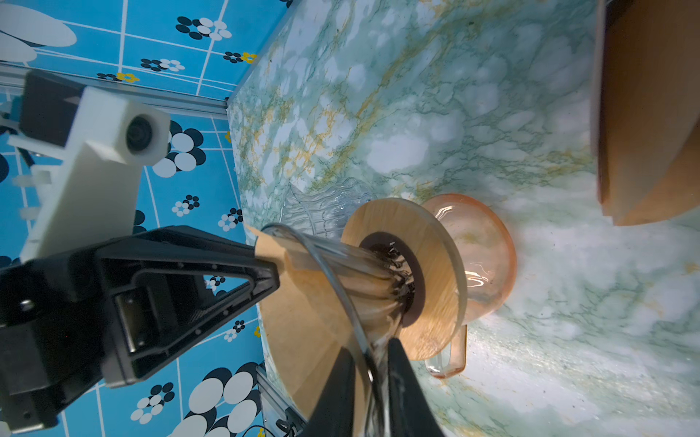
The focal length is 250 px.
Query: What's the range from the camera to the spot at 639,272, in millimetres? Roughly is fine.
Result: ~148 mm
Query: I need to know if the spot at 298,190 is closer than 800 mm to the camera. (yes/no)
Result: Yes
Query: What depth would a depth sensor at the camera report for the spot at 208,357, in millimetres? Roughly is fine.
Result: ~661 mm
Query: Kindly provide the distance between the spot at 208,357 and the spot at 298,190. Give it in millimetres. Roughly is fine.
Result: ~563 mm
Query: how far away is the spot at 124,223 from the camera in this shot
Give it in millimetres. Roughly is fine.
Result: ~148 mm
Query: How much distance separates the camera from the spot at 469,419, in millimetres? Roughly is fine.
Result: ~244 mm
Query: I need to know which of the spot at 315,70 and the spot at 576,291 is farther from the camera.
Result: The spot at 315,70
